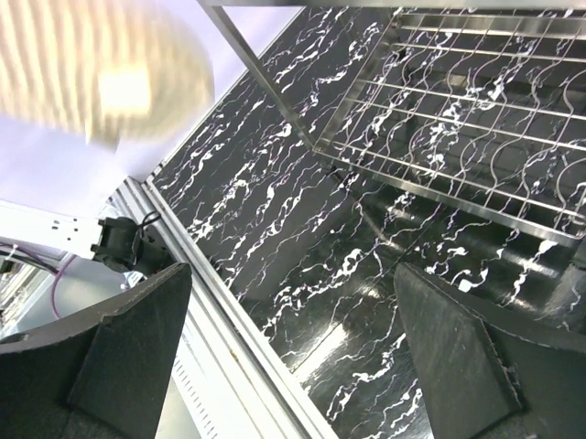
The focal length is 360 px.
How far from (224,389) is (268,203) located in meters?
0.322

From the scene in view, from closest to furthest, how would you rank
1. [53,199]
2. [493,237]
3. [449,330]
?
[449,330], [493,237], [53,199]

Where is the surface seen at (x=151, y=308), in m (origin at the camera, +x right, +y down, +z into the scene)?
(-0.044, 0.026, 0.109)

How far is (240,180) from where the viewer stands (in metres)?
0.725

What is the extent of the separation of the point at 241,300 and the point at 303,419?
0.212 metres

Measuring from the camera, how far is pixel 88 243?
0.588 metres

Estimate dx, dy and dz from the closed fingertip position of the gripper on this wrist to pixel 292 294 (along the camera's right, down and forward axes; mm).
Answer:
(-5, 93, 421)

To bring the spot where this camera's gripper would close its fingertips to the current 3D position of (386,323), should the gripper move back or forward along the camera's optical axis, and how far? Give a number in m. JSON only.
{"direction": "forward", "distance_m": 0.336}

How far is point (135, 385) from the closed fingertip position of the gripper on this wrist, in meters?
0.071

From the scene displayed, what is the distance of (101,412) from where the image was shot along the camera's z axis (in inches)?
3.21

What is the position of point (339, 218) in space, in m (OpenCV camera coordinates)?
(0.069, -0.009, 0.584)

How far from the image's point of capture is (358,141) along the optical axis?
0.626 m

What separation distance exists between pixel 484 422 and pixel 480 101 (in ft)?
1.888

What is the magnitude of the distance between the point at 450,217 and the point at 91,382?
0.499 m

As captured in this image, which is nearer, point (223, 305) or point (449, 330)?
point (449, 330)

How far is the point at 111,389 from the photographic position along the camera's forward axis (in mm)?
86

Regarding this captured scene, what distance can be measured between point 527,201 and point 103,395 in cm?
51.2

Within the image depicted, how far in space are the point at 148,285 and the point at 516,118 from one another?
1.856 ft

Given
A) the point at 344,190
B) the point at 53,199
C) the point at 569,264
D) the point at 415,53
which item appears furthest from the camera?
the point at 53,199

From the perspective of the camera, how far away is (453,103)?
1.863 feet

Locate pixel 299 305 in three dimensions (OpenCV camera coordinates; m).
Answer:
(0.005, 0.126, 0.556)

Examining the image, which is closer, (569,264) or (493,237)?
(569,264)

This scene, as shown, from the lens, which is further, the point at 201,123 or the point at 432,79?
the point at 201,123

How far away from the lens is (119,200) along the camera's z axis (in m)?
0.900

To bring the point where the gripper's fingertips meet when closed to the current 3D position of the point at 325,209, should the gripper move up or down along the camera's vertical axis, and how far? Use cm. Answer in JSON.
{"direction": "up", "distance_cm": 4.2}

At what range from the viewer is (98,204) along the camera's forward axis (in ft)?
3.017

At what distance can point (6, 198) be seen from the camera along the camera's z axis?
78.5 cm
